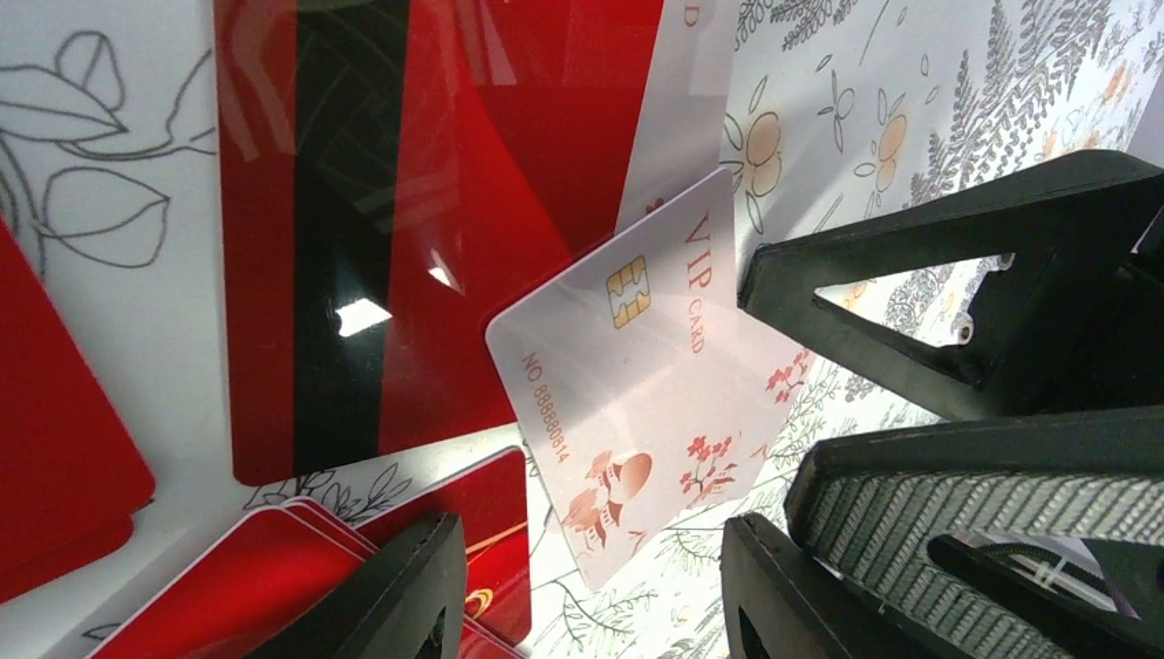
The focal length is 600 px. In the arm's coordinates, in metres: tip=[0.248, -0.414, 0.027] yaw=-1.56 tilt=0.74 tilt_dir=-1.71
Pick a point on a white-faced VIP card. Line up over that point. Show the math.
White-faced VIP card: pixel (612, 350)
Spot straight below the gripper: (529, 483)
Offset right in the image ≈ 0.019 m
Offset up in the image ≈ 0.020 m
Image right, in the arm's axes = (cos(yaw), sin(yaw)) = (cos(-1.56), sin(-1.56)) = (0.011, -1.000)
Image up, in the arm's axes = (-sin(yaw), cos(yaw)) = (1.000, 0.011)
Move = offset right · image right + offset up · image up = 0.019 · (0.011, -1.000) + 0.020 · (1.000, 0.011) = (0.020, -0.019) m
Target = tip + move = (0.248, -0.414) + (0.020, -0.019) = (0.268, -0.433) m
Length of the move = √(0.020² + (-0.019)²) = 0.028 m
Lined up to begin with (within 0.02 m)? 0.028 ≥ 0.02, so no
